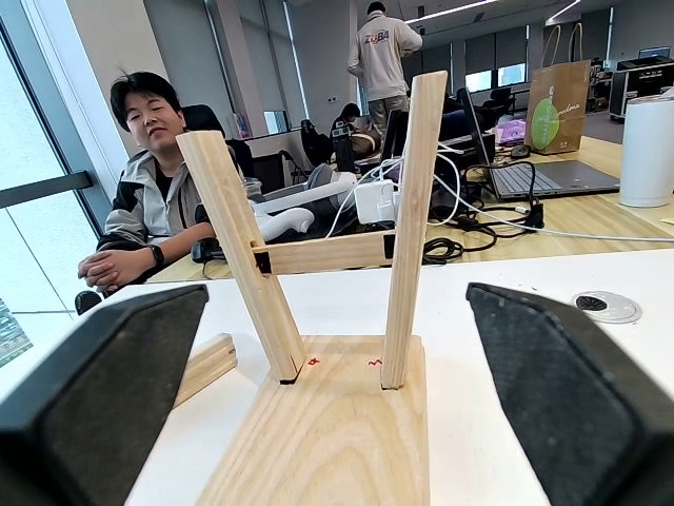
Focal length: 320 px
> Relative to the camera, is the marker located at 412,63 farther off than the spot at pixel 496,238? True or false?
can't see any marker
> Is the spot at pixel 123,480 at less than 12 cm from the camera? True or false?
true
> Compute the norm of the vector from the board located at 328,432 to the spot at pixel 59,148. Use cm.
181.9
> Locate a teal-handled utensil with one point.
can't see any teal-handled utensil
